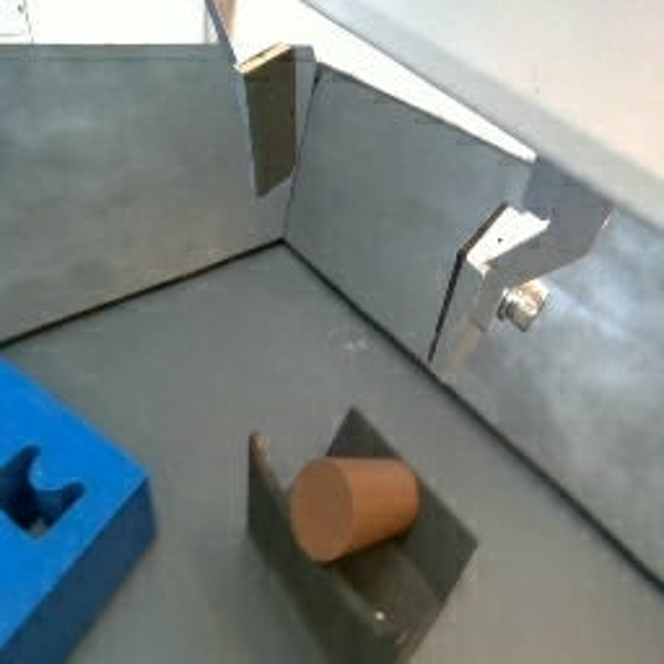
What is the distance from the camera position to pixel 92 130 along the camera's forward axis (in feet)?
1.386

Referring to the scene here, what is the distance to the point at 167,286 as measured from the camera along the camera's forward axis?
1.521ft

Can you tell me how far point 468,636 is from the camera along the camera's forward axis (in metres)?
0.266

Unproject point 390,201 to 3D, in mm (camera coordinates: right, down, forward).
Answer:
(80, -122, 493)

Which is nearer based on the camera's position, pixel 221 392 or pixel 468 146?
pixel 221 392

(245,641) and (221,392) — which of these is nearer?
(245,641)

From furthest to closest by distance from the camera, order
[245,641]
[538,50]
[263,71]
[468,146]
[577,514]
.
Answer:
[468,146], [577,514], [245,641], [263,71], [538,50]

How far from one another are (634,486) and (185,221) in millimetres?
480

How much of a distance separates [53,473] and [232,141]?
37.4cm

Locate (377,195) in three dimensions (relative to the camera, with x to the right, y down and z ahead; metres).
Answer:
(0.066, -0.129, 0.504)

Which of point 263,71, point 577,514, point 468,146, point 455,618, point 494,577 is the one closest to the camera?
point 263,71

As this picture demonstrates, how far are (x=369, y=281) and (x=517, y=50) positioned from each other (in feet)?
1.361

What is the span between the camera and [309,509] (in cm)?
22.0

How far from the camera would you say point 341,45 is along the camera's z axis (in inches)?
26.70

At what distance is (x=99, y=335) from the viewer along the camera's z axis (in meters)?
0.398

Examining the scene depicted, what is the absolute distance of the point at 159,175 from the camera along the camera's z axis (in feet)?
1.511

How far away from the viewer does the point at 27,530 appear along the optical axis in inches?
10.51

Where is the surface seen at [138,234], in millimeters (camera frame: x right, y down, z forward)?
(-203, -82, 443)

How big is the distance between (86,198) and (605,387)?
51.3 cm

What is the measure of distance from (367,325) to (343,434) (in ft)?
0.523

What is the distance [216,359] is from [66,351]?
0.453 feet

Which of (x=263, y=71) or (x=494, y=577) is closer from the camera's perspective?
(x=263, y=71)

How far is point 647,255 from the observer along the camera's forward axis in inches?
14.27
